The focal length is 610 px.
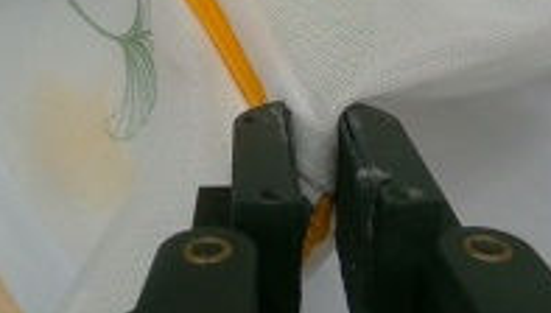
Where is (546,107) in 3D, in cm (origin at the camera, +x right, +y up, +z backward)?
(7.1, 1.3, -15.9)

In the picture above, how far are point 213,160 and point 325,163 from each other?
5.2 centimetres

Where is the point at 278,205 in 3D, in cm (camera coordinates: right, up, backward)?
(0.0, -0.6, -7.8)

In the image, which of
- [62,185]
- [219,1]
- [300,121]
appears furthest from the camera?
[62,185]

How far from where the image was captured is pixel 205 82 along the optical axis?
15.6 centimetres

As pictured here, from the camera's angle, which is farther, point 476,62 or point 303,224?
point 476,62

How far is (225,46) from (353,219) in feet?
0.206

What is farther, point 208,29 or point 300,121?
point 208,29

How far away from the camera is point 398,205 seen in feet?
0.248

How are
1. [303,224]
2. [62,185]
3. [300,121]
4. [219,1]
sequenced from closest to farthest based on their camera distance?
[303,224] → [300,121] → [219,1] → [62,185]

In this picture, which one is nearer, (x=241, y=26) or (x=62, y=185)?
(x=241, y=26)

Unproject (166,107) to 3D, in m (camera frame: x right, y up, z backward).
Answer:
(-0.032, 0.014, -0.177)

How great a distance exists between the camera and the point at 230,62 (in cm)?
13.5

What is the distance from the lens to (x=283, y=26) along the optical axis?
0.121 m

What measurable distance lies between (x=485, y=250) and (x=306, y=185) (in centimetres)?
4.3

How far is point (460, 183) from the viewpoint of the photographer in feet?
0.517

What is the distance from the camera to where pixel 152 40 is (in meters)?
0.183

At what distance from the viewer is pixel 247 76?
13.0cm

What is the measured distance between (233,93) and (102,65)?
74 mm

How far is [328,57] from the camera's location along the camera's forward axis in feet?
0.379

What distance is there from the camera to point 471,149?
160 mm

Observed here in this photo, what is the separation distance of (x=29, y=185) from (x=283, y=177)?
0.136 metres

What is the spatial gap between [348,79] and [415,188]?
3.9cm
